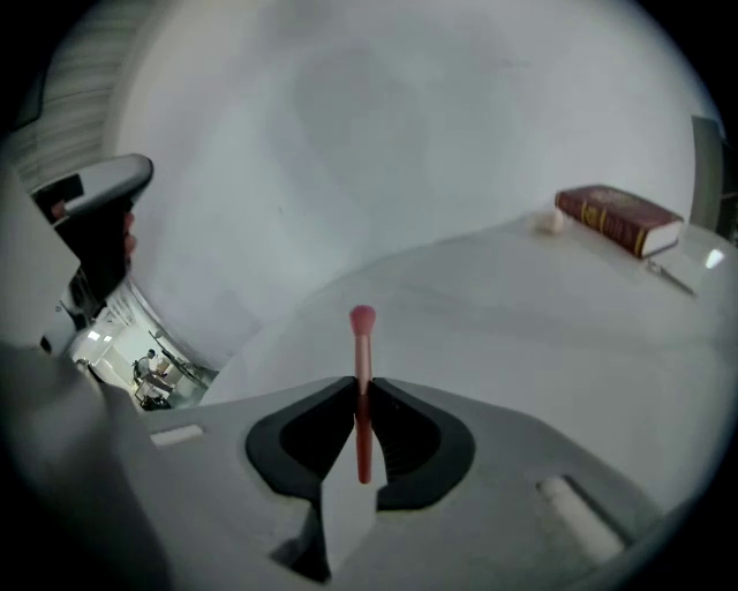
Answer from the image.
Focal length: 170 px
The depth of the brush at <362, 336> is 4.4 inches.
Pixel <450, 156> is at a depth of 9.7 inches.
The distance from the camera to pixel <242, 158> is 12.0 inches.
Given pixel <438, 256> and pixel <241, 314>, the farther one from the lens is pixel <241, 314>.
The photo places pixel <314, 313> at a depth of 14.6 inches.
